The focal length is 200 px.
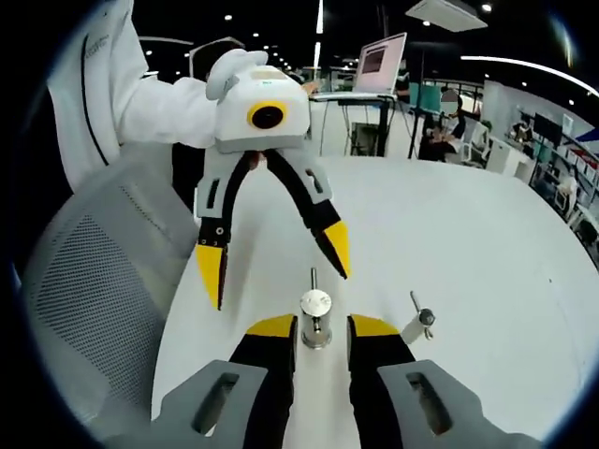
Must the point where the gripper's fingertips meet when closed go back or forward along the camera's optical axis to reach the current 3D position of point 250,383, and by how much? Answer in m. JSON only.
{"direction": "back", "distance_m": 0.079}

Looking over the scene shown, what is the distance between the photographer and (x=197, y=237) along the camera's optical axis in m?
0.27

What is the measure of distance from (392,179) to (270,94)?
35.5cm

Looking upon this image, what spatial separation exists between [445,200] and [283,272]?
33.9 cm

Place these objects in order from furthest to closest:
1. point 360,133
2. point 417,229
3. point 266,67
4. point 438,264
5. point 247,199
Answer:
point 360,133, point 247,199, point 417,229, point 438,264, point 266,67

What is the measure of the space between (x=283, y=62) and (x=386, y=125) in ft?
16.43

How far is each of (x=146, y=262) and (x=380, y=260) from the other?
11.51 inches

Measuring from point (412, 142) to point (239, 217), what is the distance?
5.800 ft

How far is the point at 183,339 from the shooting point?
0.472ft

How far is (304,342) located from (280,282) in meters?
0.07

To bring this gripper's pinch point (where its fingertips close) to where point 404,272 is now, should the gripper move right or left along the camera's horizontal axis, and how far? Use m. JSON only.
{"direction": "right", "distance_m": 0.103}

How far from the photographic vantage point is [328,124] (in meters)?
1.82

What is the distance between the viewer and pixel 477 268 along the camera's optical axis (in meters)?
0.20

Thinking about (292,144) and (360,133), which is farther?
(360,133)

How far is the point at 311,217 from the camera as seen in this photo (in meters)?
0.17

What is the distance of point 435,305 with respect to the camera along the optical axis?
168 mm

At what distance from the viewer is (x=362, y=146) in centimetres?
232.9

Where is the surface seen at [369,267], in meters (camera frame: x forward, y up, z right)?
(0.217, -0.044, 0.066)

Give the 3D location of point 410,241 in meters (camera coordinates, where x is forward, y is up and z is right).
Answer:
(0.245, -0.018, 0.134)

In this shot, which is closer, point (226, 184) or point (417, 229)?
point (226, 184)

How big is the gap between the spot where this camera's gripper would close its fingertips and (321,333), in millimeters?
16

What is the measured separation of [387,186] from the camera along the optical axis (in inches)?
14.52

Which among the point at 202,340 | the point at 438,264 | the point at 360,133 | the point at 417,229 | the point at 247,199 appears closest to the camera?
the point at 202,340

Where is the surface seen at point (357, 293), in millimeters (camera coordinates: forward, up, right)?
(191, -66, 47)

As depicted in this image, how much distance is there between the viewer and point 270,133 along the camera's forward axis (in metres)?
0.14

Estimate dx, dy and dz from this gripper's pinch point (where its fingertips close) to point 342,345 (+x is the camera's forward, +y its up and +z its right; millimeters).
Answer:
(23, -39, 22)

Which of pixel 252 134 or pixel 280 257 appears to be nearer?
pixel 252 134
